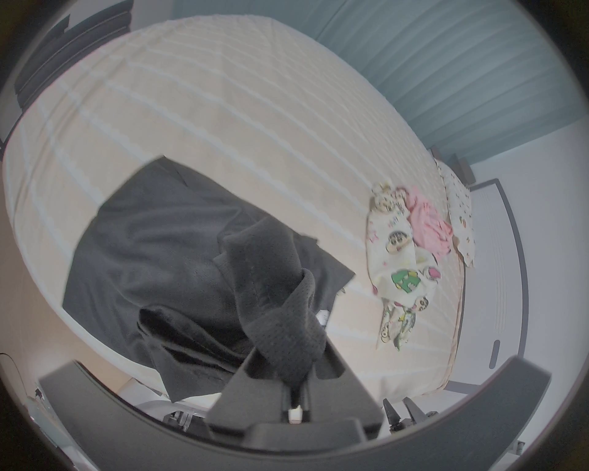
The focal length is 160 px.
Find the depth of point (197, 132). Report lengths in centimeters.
18.1 cm.
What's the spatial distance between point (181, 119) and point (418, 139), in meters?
1.285 m.
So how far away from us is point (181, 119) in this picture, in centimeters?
17.1 cm.
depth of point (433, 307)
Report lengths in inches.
16.1 in.
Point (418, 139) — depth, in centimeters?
80.1 cm.
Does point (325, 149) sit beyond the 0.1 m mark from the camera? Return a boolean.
True
